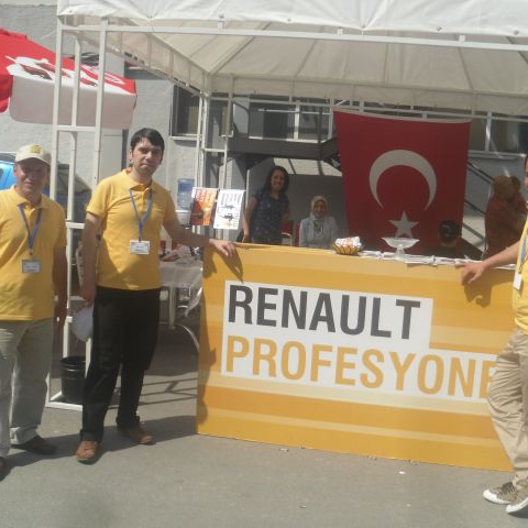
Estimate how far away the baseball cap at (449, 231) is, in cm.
531.5
